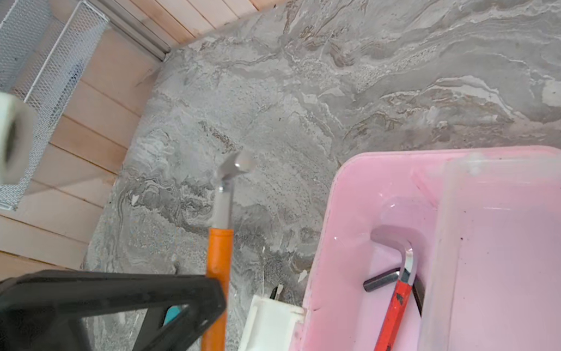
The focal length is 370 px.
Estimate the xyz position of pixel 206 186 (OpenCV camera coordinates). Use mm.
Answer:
(-99, 14, 509)

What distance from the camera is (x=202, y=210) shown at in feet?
1.615

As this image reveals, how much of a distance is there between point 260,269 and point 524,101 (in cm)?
28.1

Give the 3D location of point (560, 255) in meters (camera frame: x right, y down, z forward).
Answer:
(0.132, 0.035, 0.160)

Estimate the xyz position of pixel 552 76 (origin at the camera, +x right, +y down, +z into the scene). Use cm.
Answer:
(21.0, -7.1, 26.5)

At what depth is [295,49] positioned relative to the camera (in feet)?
1.641

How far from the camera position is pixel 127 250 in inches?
22.61

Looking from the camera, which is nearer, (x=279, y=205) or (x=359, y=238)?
(x=359, y=238)

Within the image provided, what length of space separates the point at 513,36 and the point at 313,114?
0.210 m

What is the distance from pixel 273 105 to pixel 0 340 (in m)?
0.391

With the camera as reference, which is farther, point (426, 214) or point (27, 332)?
point (426, 214)

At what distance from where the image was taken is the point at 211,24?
729 millimetres

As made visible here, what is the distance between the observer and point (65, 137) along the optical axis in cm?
72.2

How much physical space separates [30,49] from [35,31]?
2.9 cm

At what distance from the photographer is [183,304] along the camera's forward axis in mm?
163

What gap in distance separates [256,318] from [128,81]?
2.193ft

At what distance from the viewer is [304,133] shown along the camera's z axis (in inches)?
16.65

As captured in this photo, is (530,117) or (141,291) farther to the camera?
(530,117)

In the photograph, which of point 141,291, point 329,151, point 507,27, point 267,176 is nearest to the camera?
point 141,291

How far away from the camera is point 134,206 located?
618 millimetres

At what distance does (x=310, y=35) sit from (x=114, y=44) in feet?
1.583

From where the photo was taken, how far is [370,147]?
0.353 m

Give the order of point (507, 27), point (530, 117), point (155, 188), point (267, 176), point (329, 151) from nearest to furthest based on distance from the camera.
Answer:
point (530, 117)
point (507, 27)
point (329, 151)
point (267, 176)
point (155, 188)
